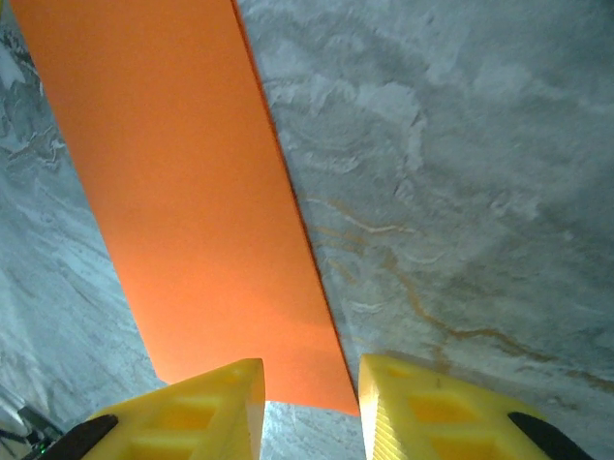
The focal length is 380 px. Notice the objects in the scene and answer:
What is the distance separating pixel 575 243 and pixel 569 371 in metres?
0.027

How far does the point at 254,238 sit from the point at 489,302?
61 mm

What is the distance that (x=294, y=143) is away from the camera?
8.8 cm

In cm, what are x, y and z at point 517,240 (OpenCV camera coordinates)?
(3.8, 0.2, 6.8)

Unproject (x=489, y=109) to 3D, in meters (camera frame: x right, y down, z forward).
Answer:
(0.031, -0.020, 0.063)

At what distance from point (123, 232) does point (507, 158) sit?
13.6 centimetres

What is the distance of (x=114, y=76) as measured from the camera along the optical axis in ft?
0.379

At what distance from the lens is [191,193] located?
0.377 ft

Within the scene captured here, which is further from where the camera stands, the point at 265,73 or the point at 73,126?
the point at 73,126

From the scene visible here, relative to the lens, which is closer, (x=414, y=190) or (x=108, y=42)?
(x=414, y=190)

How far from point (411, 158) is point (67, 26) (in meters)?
0.119

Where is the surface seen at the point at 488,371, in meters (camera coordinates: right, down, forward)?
(0.039, 0.031, 0.081)

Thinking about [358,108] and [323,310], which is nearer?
[358,108]

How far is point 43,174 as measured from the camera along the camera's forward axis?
173 millimetres

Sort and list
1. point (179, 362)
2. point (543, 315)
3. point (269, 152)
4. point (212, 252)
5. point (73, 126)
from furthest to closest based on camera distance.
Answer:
point (179, 362)
point (73, 126)
point (212, 252)
point (269, 152)
point (543, 315)

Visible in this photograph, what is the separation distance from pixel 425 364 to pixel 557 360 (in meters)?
0.028

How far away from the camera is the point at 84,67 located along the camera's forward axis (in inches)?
4.82

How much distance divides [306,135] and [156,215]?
7.1cm

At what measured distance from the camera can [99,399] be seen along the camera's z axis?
26.1 cm

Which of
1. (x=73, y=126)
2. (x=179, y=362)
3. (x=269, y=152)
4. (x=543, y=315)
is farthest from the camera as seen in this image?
(x=179, y=362)

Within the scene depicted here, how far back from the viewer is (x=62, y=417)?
14.04 inches

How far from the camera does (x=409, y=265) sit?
8.3cm

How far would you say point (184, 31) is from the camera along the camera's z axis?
0.093 m
